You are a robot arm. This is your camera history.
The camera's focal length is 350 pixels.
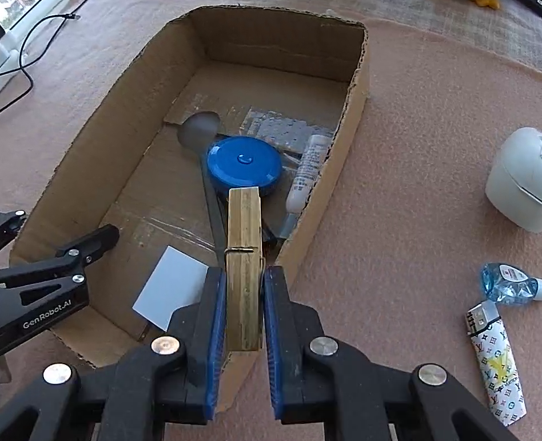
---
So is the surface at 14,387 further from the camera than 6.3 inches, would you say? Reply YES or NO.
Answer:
YES
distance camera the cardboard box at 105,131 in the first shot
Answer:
9.4 inches
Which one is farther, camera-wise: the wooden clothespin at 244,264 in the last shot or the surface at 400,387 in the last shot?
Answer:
The wooden clothespin at 244,264 in the last shot
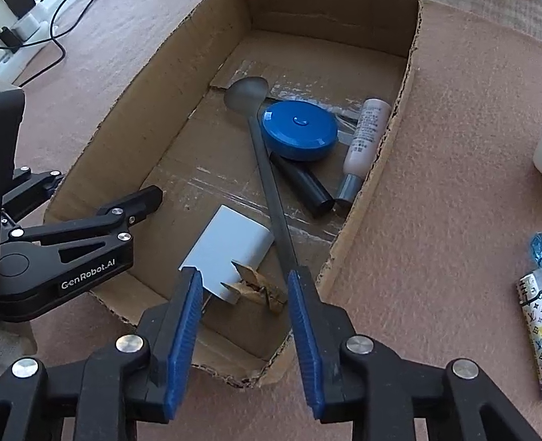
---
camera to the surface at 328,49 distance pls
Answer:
10.5 inches
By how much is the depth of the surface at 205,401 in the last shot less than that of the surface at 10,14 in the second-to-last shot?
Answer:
9.0 inches
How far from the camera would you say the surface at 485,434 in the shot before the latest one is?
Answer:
2.1 inches
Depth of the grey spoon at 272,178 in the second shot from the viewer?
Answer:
8.8 inches
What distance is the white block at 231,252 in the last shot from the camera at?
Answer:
7.6 inches
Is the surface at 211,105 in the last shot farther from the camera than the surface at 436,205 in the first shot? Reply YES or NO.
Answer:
YES
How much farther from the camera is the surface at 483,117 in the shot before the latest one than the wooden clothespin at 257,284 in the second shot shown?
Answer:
1.9 inches
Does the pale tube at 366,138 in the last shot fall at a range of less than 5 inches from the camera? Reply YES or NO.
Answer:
NO
